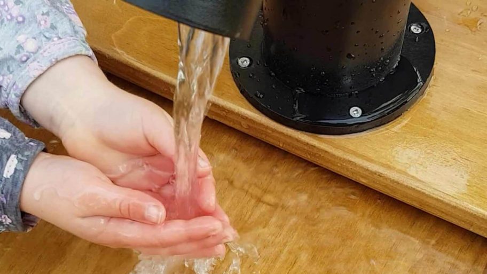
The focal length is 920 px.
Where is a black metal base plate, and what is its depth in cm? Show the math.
Pixel: (339, 106)
Opposite edges: (244, 94), (429, 80)
Apparent size = sqrt((429 - 244)^2 + (94 - 80)^2) = 186 px
True size: about 12.2 cm
Distance = focal length * true size / apparent size = 920 * 12.2 / 186 = 60.3 cm
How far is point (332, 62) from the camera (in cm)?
57.9
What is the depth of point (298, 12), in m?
0.553
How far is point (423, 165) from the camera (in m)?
0.581
